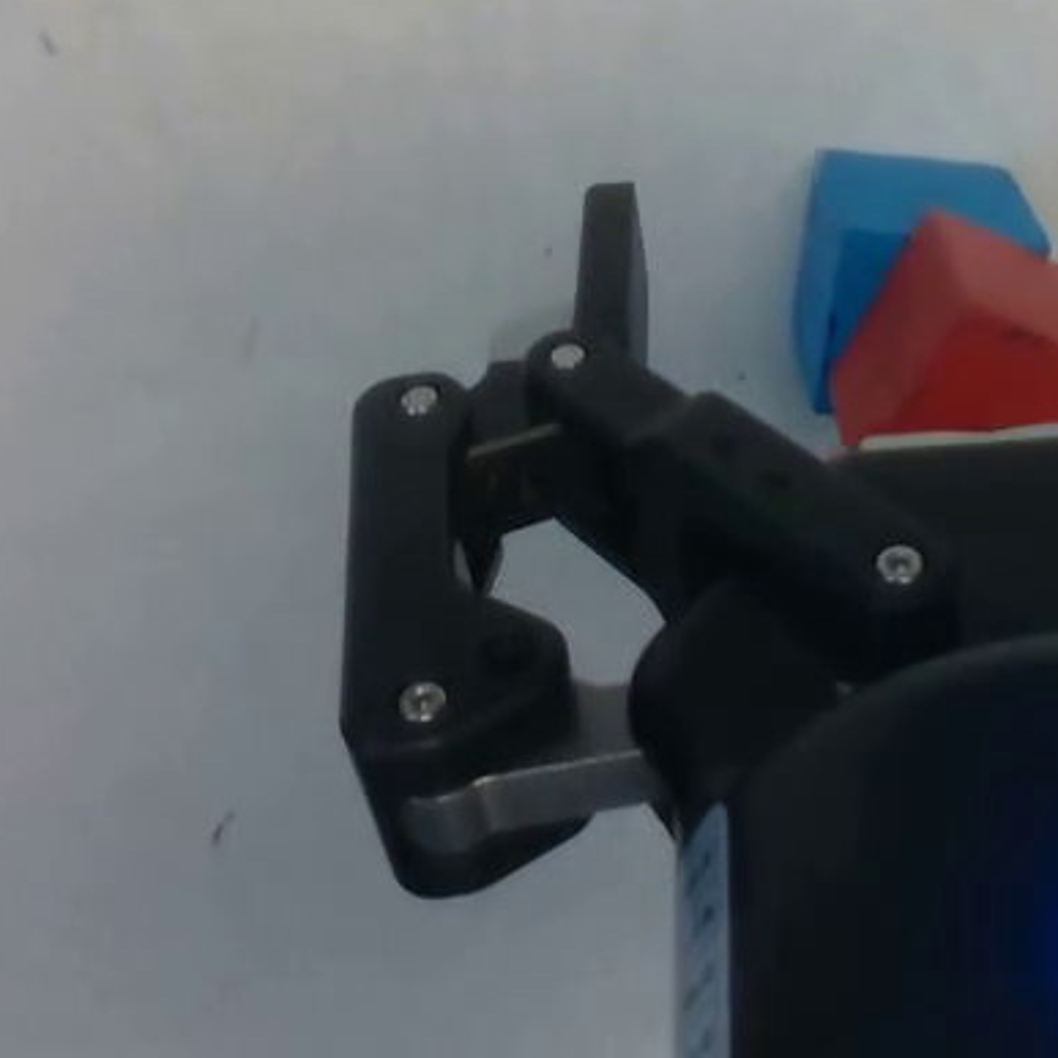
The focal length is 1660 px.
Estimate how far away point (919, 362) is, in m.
0.337
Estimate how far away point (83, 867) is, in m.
0.523
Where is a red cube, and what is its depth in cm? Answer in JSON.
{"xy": [985, 334], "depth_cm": 32.8}
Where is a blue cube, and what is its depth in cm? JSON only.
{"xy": [870, 198], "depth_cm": 39.1}
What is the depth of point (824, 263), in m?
0.391
